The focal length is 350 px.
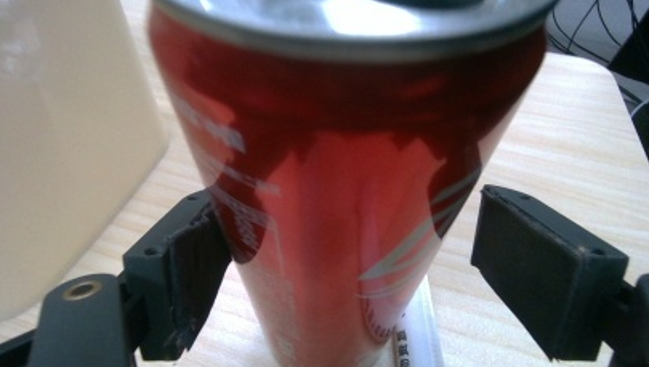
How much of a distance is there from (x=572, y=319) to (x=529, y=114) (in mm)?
227

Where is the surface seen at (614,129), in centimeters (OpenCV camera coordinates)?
(20.6, -3.9, 24.8)

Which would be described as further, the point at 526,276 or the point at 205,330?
the point at 205,330

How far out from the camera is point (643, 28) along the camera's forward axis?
112.4 centimetres

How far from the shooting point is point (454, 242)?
18.7cm

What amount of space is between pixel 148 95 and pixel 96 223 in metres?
0.075

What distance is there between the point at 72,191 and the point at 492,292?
0.205 meters

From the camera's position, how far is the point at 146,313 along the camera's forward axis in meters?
0.066

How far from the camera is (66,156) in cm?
15.0

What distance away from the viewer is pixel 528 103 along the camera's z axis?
10.41 inches

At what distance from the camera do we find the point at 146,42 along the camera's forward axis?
0.304 metres

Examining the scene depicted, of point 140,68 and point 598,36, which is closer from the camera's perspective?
point 140,68

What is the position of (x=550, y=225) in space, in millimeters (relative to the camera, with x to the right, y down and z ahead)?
(49, 9, 76)

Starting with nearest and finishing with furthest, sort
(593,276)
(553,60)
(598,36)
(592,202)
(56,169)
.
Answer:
(593,276) → (56,169) → (592,202) → (553,60) → (598,36)

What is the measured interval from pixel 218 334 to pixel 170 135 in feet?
0.453

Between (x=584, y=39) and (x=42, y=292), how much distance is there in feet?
6.912

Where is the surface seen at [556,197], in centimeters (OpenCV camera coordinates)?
(13.8, 0.9, 20.8)

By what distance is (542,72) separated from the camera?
291mm

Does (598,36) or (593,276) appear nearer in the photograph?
(593,276)

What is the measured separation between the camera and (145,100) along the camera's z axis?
19.1 cm

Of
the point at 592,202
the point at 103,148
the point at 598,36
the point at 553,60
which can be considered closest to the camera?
the point at 103,148

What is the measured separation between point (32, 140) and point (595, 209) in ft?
0.927

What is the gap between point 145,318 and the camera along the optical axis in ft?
0.215
